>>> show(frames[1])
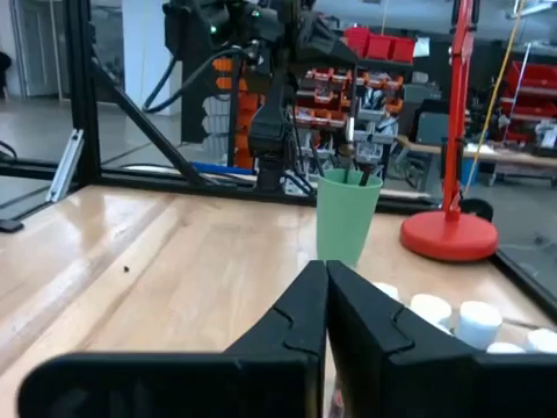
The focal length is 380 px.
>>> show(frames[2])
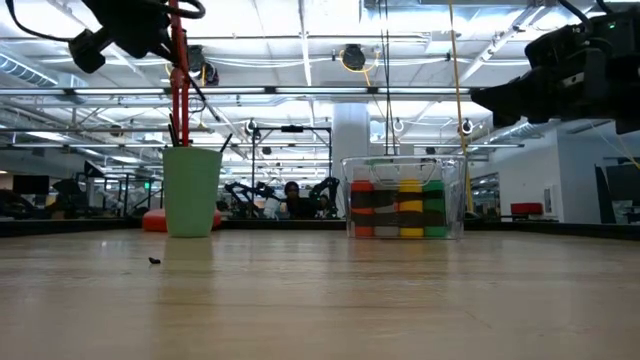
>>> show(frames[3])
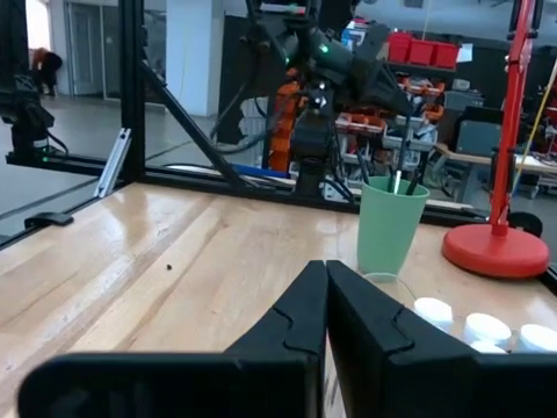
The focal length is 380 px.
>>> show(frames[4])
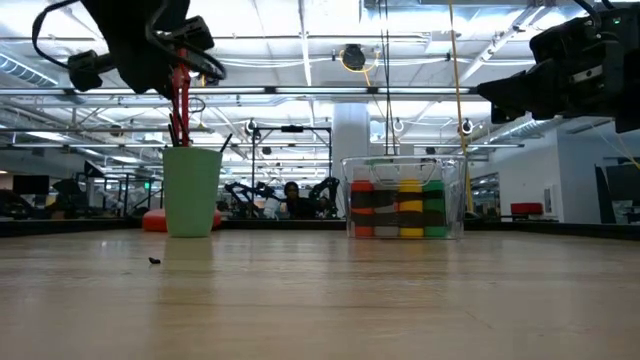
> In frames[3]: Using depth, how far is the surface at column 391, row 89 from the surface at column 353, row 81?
It's about 2.3 inches.
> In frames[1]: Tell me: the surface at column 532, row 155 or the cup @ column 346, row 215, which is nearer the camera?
It looks like the cup @ column 346, row 215 is nearer.
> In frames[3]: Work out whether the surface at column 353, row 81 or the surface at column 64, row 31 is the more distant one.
The surface at column 64, row 31 lies farther out.
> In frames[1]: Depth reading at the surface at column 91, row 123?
Roughly 28.4 inches.
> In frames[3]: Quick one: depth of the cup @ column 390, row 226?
The camera is 18.6 inches from the cup @ column 390, row 226.
